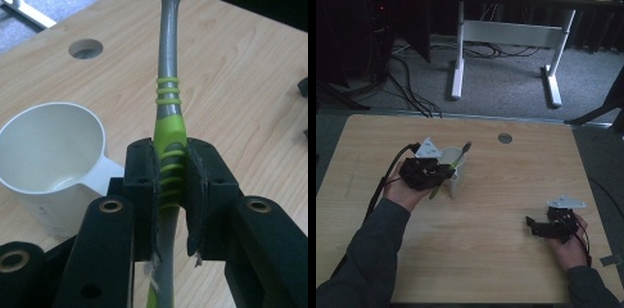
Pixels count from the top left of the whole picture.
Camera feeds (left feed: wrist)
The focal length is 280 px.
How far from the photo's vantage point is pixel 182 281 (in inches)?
8.89

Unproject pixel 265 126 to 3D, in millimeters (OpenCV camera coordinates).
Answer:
(127, -32, 325)

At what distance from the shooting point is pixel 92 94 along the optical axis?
34.4 centimetres

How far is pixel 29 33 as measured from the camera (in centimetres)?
136.7

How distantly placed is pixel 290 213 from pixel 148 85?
219 millimetres

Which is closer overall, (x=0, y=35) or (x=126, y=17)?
(x=126, y=17)

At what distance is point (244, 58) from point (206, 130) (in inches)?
5.98

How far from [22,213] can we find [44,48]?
25.8 centimetres

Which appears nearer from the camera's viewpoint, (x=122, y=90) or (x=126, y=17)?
(x=122, y=90)

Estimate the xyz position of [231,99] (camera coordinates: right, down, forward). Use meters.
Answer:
(0.096, -0.068, 0.349)

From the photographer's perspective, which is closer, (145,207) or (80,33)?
(145,207)

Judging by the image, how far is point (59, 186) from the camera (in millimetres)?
252

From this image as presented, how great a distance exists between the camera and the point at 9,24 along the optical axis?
55.38 inches

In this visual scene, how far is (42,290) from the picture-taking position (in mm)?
58

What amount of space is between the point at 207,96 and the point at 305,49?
19.3 cm

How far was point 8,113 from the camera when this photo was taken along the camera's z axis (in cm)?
32.1

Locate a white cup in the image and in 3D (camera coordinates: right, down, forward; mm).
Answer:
(45,154), at (-90, 1, 227)

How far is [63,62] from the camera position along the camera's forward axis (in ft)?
1.242
